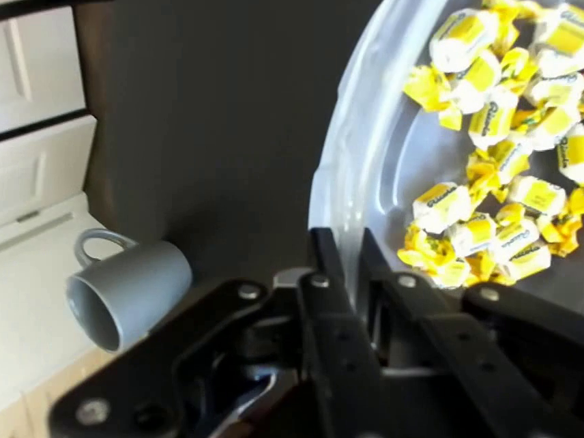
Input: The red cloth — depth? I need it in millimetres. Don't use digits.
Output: Not in the image.
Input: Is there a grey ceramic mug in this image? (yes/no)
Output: Yes.
